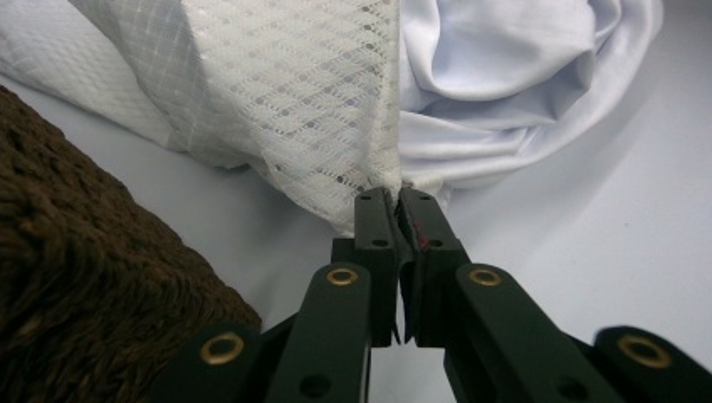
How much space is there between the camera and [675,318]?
0.159 m

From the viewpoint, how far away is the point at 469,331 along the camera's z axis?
0.203 ft

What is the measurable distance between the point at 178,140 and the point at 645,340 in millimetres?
194

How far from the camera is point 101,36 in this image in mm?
216

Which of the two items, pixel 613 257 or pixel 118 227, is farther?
pixel 613 257

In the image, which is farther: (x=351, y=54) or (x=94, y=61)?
(x=94, y=61)

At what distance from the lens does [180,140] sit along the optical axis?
181 mm

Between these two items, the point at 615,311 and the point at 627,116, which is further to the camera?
the point at 627,116

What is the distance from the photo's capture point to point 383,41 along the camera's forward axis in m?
0.102

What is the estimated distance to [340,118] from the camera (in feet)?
0.339

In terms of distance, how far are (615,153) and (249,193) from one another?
0.626 feet

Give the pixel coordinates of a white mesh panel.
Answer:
(294, 101)

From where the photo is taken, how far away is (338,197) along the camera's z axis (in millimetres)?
110

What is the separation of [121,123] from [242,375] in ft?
0.631

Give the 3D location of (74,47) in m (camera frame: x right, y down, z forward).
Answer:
(-0.167, -0.091, 0.214)

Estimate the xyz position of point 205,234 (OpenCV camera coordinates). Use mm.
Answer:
(-71, 15, 172)

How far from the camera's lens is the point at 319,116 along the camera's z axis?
102 millimetres

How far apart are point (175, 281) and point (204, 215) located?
0.106 m
